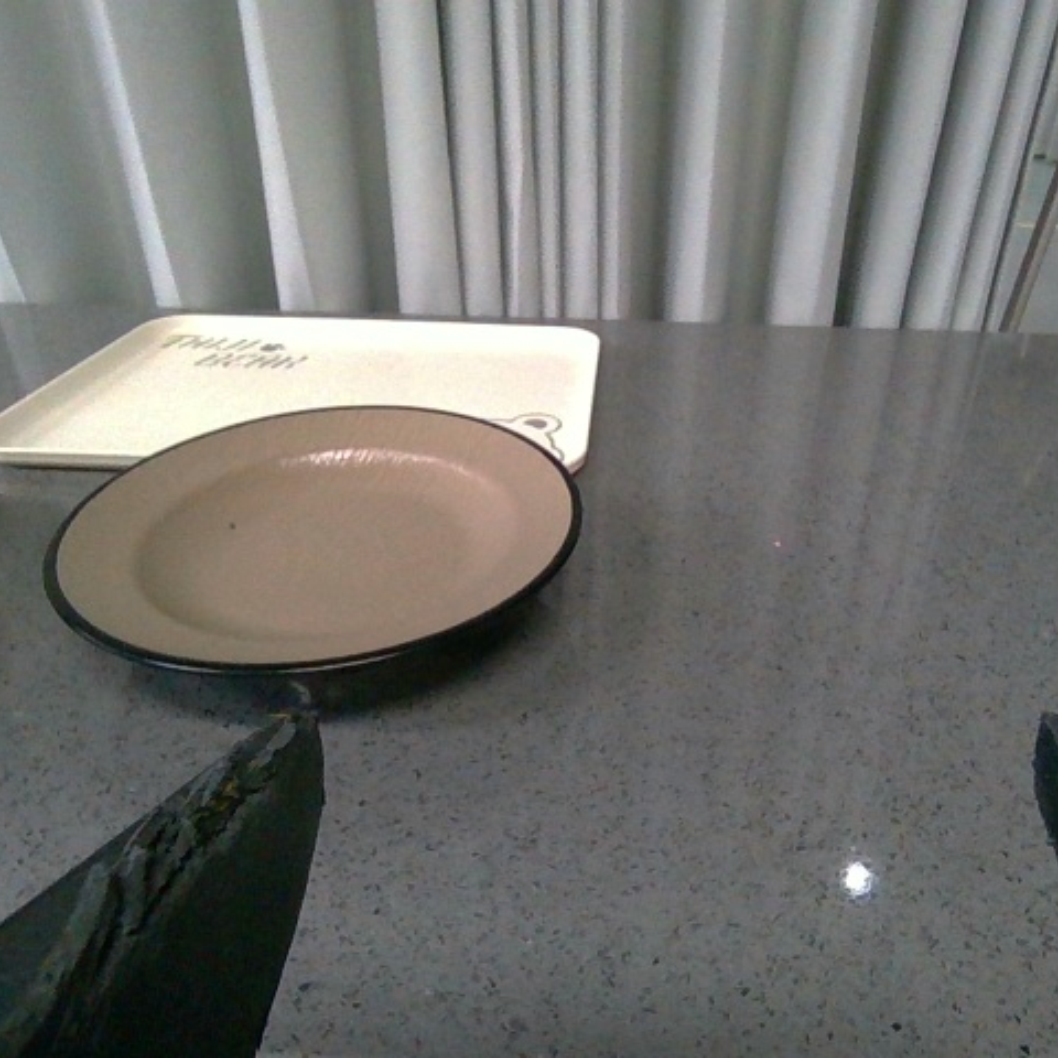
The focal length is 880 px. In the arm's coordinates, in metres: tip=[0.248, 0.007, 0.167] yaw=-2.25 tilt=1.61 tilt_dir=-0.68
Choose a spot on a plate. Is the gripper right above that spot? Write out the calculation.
Plate: at (331, 538)
Going straight down, the gripper lands: below the image
Error right in the image ≈ -0.133 m
Error up in the image ≈ 0.296 m
Image right, in the arm's axes = (cos(yaw), sin(yaw)) = (cos(-2.25), sin(-2.25)) = (-0.628, -0.778)
Image up, in the arm's axes = (-sin(yaw), cos(yaw)) = (0.778, -0.628)
Move = error right * image right + error up * image up = -0.133 * (-0.628, -0.778) + 0.296 * (0.778, -0.628) = (0.314, -0.082) m
Goal = tip + move = (0.248, 0.007) + (0.314, -0.082) = (0.562, -0.075) m
Length of the move = sqrt(0.314^2 + (-0.082)^2) = 0.325 m
Lined up (within 0.02 m)? 0.325 >= 0.02, so no
